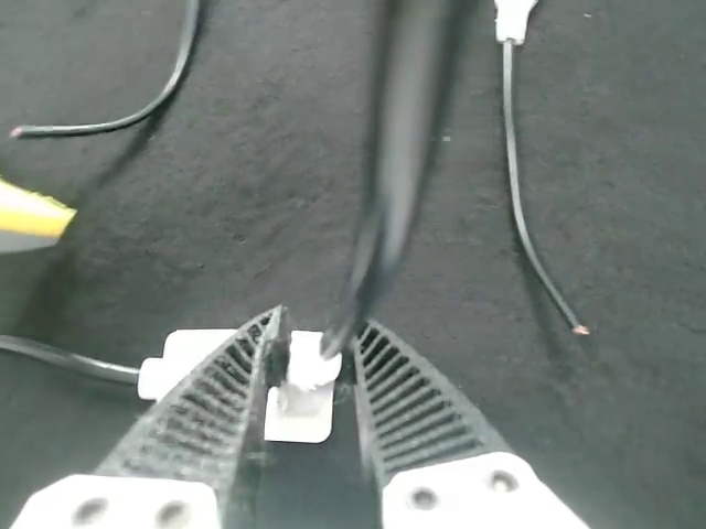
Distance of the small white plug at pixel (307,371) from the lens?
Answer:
118 mm.
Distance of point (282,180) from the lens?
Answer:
179 mm.
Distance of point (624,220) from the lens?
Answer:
178 mm.
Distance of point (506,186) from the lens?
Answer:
181 mm.
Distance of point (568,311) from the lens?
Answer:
165 mm.
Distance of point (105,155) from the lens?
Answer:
180 mm.
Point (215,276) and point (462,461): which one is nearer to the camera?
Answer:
Point (462,461).
